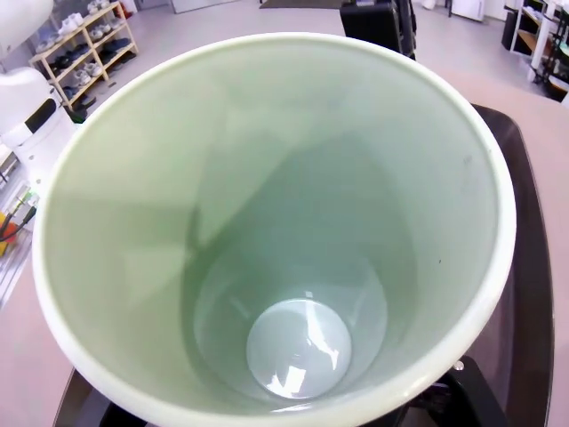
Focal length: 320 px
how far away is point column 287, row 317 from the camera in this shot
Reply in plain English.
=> The camera is 183 mm from point column 287, row 317.
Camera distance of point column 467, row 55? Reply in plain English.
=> Estimated at 1991 mm.
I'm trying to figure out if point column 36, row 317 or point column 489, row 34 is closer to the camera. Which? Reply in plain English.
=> Point column 36, row 317 is the nearer one.
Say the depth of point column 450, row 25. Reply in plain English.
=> It's about 2341 mm away.
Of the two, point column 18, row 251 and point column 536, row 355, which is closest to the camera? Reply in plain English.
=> Point column 536, row 355, it seems.
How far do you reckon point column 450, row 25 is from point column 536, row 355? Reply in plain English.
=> That's roughly 3197 mm.
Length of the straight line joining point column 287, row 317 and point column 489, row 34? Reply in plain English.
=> They're about 3308 mm apart.
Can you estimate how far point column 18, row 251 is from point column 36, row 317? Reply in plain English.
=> I get 367 mm.
